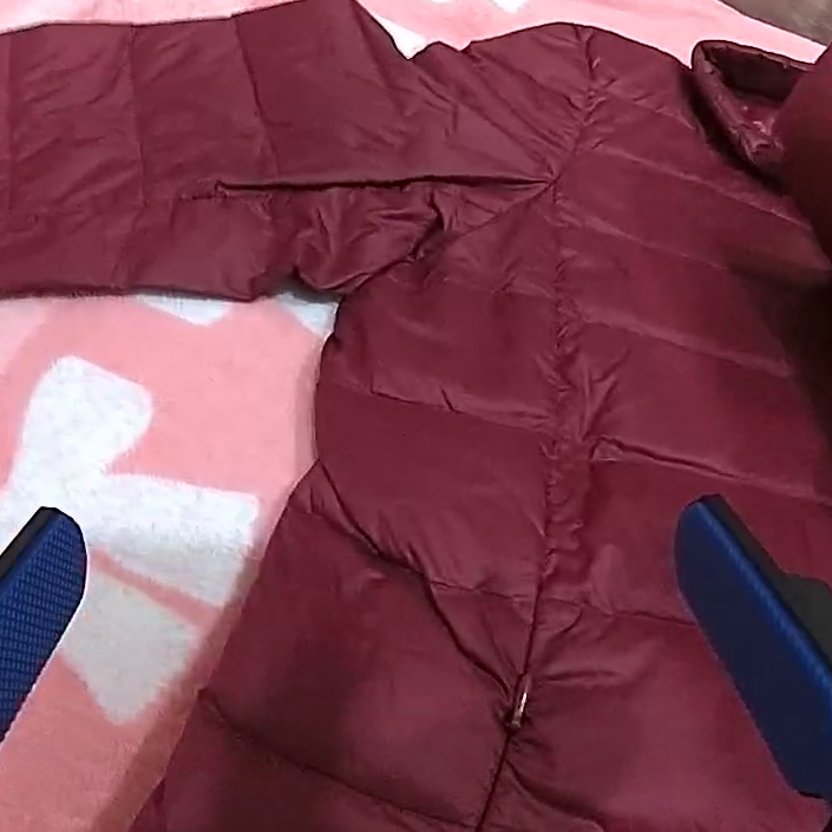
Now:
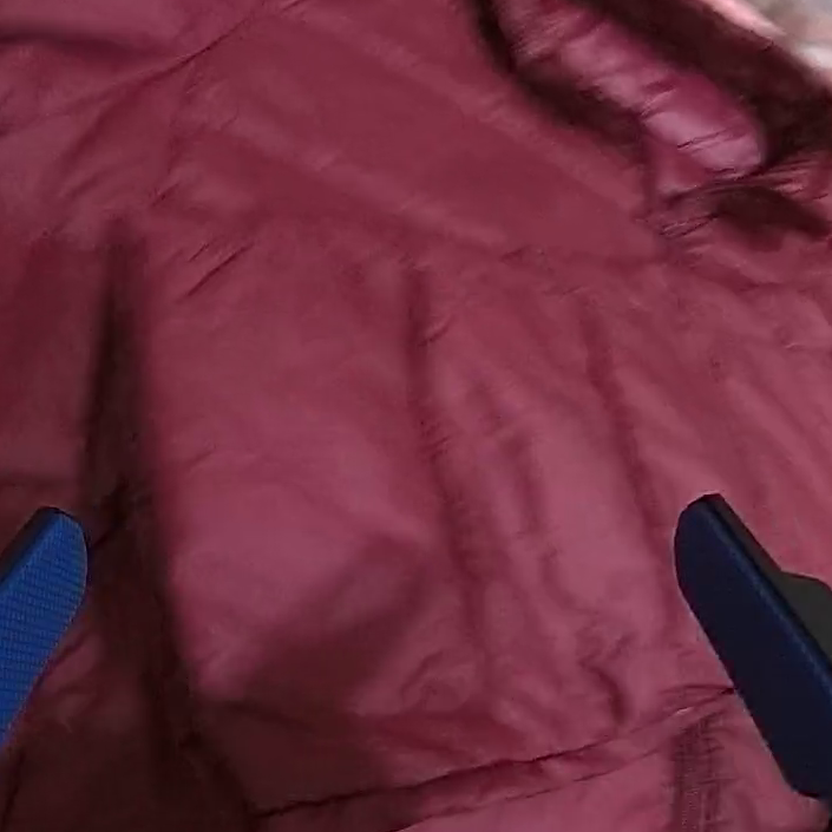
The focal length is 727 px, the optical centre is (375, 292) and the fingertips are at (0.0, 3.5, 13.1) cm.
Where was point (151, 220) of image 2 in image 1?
[559, 280]
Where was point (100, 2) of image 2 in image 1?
[485, 156]
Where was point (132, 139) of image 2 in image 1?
[533, 235]
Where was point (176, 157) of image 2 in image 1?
[560, 243]
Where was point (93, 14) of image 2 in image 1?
[485, 164]
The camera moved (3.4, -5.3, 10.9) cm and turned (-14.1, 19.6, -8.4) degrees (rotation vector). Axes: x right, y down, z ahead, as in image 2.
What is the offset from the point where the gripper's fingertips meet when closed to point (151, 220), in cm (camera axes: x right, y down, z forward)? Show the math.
Match in image 1: (559, 280)
Lens distortion: too large to triangulate
Depth by eye ≈ 16.2 cm
Right of the camera ≈ -5.2 cm
Down from the camera ≈ -1.7 cm
Offset = (right, down, depth) − fingertips = (-5.2, -1.7, 16.2) − (0.0, 3.5, 13.1) = (-5.2, -5.2, 3.1) cm
Between the fingers? no
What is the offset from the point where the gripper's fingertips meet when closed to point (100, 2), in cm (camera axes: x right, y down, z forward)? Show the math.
Match in image 1: (485, 156)
Lens distortion: too large to triangulate
Depth by eye ≈ 17.8 cm
Right of the camera ≈ -7.5 cm
Down from the camera ≈ -7.9 cm
Offset = (right, down, depth) − fingertips = (-7.5, -7.9, 17.8) − (0.0, 3.5, 13.1) = (-7.5, -11.4, 4.7) cm
Between the fingers? no
